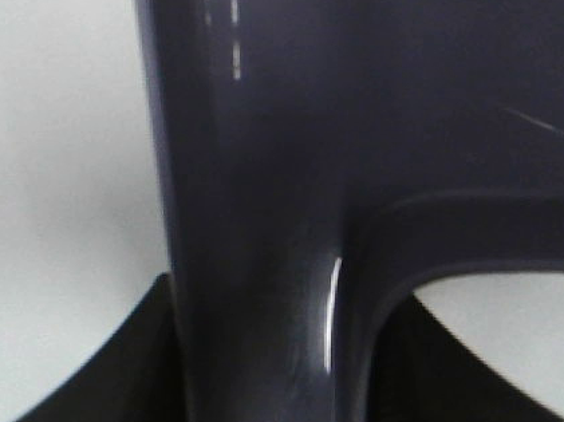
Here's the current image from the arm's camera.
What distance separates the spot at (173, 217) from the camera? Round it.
The camera is 5 inches from the spot at (173, 217).
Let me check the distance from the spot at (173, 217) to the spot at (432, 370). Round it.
About 2 inches, straight-line.
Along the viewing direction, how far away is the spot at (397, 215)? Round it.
Approximately 5 inches.
